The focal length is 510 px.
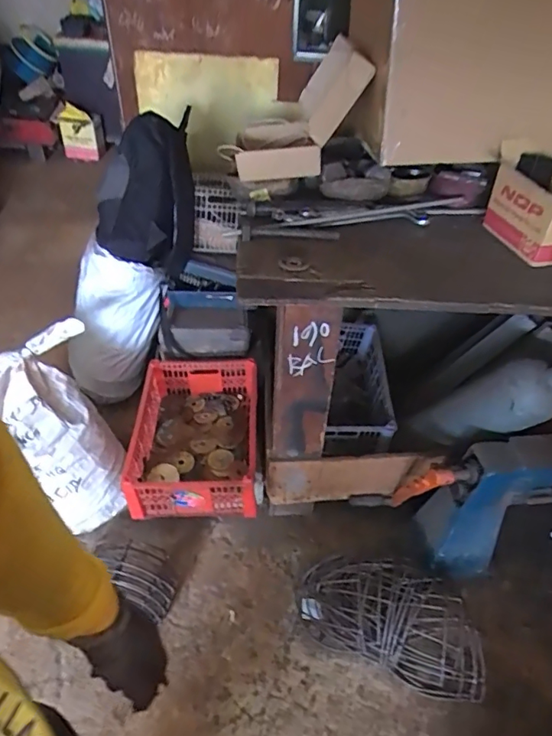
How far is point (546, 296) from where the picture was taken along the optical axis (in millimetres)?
1086

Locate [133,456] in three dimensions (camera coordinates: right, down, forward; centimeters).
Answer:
(-35.6, 22.0, 127.0)

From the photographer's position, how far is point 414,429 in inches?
54.13

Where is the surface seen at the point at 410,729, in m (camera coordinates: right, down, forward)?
(0.294, 0.786, 1.107)

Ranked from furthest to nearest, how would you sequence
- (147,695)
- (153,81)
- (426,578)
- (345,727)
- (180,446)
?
(153,81) > (180,446) > (426,578) > (345,727) > (147,695)

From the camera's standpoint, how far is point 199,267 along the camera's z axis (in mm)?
1478

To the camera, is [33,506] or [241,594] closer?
[33,506]

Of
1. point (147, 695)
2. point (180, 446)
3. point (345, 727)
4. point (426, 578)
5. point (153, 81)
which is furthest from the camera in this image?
point (153, 81)

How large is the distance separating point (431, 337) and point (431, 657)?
839 millimetres

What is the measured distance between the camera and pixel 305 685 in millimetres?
1159

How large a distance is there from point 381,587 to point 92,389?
1023 mm

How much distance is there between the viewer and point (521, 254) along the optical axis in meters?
1.099

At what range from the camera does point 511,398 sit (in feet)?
3.694

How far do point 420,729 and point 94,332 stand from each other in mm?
1292

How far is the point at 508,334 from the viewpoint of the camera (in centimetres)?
132.7

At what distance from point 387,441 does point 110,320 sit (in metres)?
0.854

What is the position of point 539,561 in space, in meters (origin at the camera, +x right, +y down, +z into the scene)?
(0.735, 0.538, 1.419)

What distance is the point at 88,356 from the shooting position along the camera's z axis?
5.110ft

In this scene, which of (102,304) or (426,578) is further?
(102,304)

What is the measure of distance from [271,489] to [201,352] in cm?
46.0

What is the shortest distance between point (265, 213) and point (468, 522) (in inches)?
34.37

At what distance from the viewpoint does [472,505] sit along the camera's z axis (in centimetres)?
118.9

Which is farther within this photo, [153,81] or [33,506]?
[153,81]
